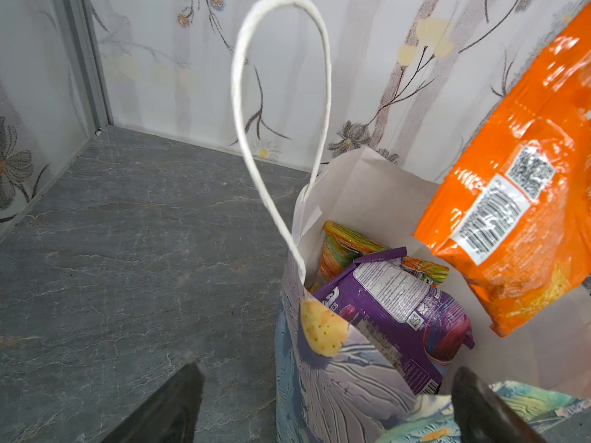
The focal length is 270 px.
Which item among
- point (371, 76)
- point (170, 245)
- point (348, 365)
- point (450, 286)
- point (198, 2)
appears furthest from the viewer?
point (371, 76)

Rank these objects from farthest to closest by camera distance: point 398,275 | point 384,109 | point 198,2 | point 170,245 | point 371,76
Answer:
point 384,109 > point 371,76 > point 198,2 > point 170,245 > point 398,275

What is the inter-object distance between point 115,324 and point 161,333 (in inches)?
1.93

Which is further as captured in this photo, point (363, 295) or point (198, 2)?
point (198, 2)

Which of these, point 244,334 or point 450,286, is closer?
point 450,286

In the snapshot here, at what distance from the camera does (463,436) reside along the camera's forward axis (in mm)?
80

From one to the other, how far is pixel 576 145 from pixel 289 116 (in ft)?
1.765

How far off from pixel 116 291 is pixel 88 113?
1.191ft

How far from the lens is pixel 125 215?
17.54 inches

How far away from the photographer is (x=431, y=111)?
0.589 metres

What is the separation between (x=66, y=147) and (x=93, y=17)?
0.206 m

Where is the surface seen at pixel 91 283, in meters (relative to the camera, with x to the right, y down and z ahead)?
(-0.245, 0.071, 0.369)

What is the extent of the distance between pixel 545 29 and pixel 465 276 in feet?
2.091

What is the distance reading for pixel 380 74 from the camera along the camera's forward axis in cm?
54.0

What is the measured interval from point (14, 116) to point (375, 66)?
573mm

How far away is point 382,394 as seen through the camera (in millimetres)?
106

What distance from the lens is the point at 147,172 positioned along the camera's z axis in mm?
512

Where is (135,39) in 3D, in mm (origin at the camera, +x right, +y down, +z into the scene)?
(-268, -292, 505)

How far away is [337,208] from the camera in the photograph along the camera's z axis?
0.270 m

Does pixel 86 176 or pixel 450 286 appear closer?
pixel 450 286

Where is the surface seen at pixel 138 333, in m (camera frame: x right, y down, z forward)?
(-0.178, 0.122, 0.343)

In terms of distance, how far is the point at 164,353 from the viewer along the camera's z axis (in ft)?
1.097

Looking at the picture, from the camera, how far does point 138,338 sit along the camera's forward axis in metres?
0.339
